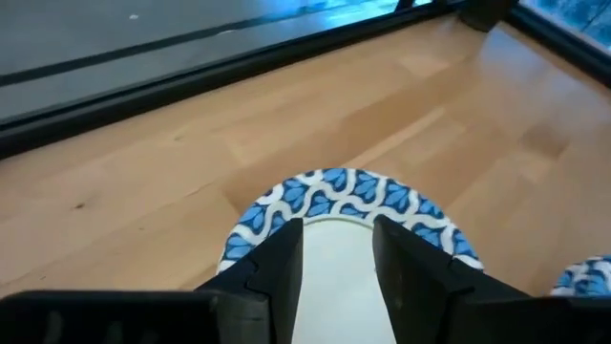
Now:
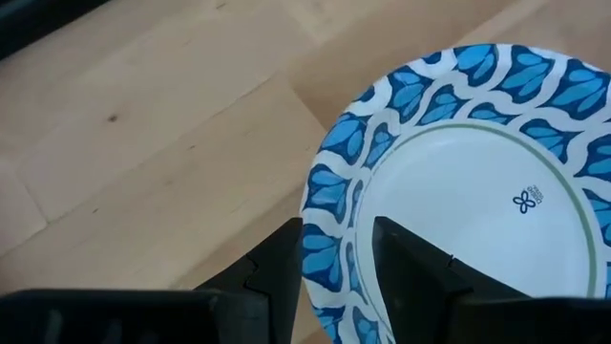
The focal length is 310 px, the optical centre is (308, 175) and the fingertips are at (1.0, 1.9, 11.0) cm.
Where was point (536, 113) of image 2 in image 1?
[378, 210]
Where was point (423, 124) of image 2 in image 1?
[309, 216]
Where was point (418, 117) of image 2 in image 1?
[305, 210]
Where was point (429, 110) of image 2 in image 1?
[311, 206]
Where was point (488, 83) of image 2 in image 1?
[345, 190]
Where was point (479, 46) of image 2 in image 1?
[337, 168]
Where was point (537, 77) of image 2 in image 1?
[372, 187]
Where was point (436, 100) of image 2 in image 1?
[315, 200]
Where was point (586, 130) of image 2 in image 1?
[407, 220]
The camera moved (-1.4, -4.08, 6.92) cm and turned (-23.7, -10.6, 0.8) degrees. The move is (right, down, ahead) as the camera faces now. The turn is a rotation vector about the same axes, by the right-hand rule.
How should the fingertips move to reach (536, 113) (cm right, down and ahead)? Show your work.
Same point in image 1: (378, 210)
Lens distortion: small
Corrected for the turn = (378, 210) rotated by (23.7, 10.6, -0.8) degrees = (447, 75)
Disparity in x = 447 - 536 = -89 px
Pixels from centre = 447 - 308 = 139 px
Depth = (focal length · move right - pixels from centre · move ahead) / disparity = (310 · (-1.4) - 139 · 6.92) / (-89) = (-434 - 961.88) / (-89) = -1395.88 / (-89) = 15.7 cm
Right of the camera ≈ 11.7 cm
Down from the camera ≈ -3.2 cm
Offset = (right, down, depth) - fingertips = (11.7, -3.2, 15.7) - (1.0, 1.9, 11.0) = (10.7, -5.1, 4.7) cm
Between the fingers? no
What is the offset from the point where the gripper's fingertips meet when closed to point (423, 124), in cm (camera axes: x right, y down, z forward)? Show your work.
Same point in image 1: (309, 216)
Lens distortion: small
Corrected for the turn = (309, 216) rotated by (23.7, 10.6, -0.8) degrees = (369, 84)
Disparity in x = 369 - 423 = -54 px
Pixels from centre = 369 - 308 = 61 px
Depth = (focal length · move right - pixels from centre · move ahead) / disparity = (310 · (-1.4) - 61 · 6.92) / (-54) = (-434 - 422.12) / (-54) = -856.12 / (-54) = 15.9 cm
Right of the camera = (x - centre x) · depth / focal length = (423 - 308) · 15.9 / 310 = 5.9 cm
Down from the camera = (y - centre y) · depth / focal length = (124 - 175) · 15.9 / 310 = -2.6 cm
Offset = (right, down, depth) - fingertips = (5.9, -2.6, 15.9) - (1.0, 1.9, 11.0) = (4.9, -4.5, 4.9) cm
Between the fingers? no
